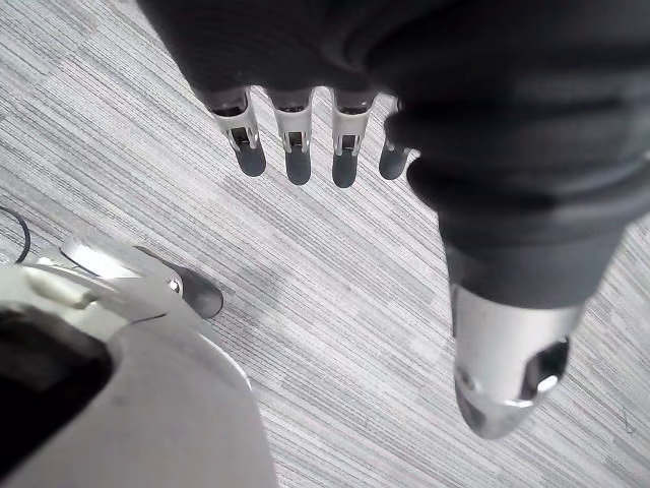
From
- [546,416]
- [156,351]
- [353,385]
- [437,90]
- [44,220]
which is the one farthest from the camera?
[546,416]

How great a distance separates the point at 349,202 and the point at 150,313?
476 millimetres

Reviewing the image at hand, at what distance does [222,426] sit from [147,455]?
0.041m

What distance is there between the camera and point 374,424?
63.0 cm

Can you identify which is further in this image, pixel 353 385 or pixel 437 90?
pixel 353 385

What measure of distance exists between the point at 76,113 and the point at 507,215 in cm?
65.2

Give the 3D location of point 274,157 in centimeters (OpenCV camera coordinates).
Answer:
(-11.2, -18.0, 58.1)

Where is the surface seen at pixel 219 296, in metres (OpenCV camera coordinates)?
(-0.202, 0.077, 0.544)

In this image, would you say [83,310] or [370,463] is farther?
[370,463]

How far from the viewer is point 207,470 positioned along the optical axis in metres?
0.110

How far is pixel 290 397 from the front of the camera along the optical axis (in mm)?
584

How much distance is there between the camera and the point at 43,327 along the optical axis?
4.83 inches

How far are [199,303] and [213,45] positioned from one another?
1.670 ft

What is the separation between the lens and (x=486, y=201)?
0.203ft

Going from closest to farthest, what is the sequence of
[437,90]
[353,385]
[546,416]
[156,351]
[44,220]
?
[437,90]
[156,351]
[44,220]
[353,385]
[546,416]

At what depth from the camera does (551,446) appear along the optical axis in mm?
764

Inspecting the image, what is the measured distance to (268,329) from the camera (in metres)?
0.573

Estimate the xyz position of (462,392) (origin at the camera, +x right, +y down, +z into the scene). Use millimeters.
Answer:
(41, 44, 98)

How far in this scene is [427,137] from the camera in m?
0.065

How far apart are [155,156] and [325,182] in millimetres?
298

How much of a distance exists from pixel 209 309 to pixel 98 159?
0.300 metres

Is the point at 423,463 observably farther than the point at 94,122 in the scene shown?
Yes

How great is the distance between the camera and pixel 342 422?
61.2cm
